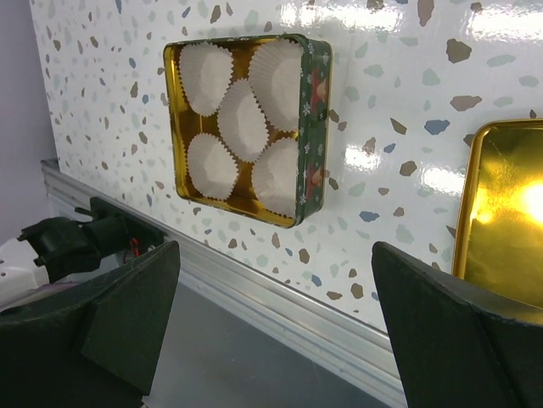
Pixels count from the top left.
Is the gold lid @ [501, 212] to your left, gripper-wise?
No
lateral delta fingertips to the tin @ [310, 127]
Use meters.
0.029 meters to the right
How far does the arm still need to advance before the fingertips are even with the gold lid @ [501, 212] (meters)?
0.083 meters
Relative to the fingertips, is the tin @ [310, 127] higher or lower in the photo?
Higher
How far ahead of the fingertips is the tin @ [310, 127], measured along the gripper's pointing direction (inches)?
6.4 inches
